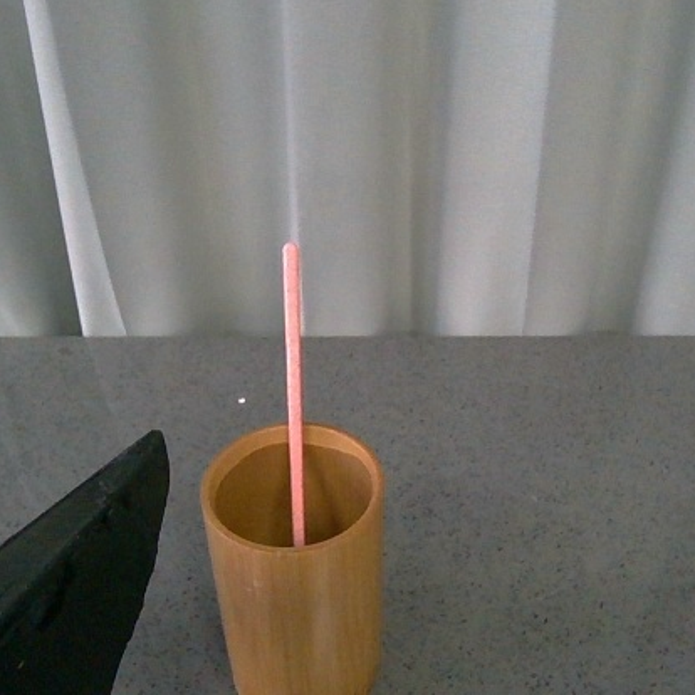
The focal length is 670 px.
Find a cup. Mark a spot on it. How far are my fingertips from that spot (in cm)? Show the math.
Where the fingertips would meet: pixel (428, 451), depth ≈ 10.0 cm
Cup: pixel (301, 606), depth ≈ 28.0 cm
Ahead = object depth - fingertip depth = 28.0 - 10.0 = 18.0 cm
Right of the fingertips ≈ -3.9 cm
Down from the fingertips ≈ 10.6 cm
Straight-line distance = √(ahead² + right² + down²) = √(18.0² + (-3.9)² + 10.6²) = 21.3 cm
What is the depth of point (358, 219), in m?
0.580
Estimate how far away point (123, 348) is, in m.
0.620
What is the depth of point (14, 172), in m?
0.579
